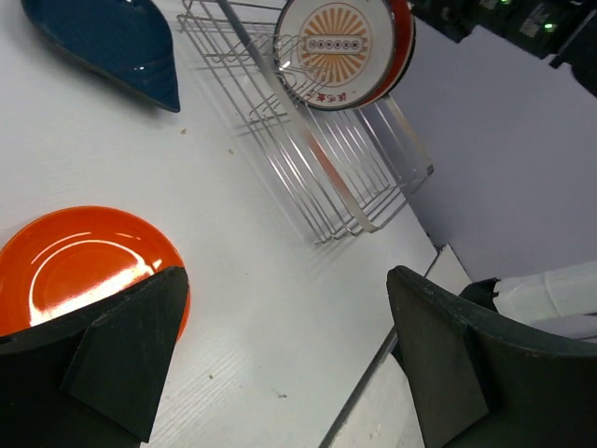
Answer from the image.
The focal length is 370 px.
[request] How far away from the viewer does the point at <192, 330> sit?
1) 34.9 cm
2) 23.0 cm
3) 15.2 cm
4) 53.0 cm
[reply] 1
[request] Say which is nearer to the lens: the point at <391, 148> or the point at <23, 348>.
1) the point at <391, 148>
2) the point at <23, 348>
[reply] 2
[request] Which one's nearer, the point at <324, 322> or the point at <341, 35>?
1) the point at <341, 35>
2) the point at <324, 322>
[reply] 2
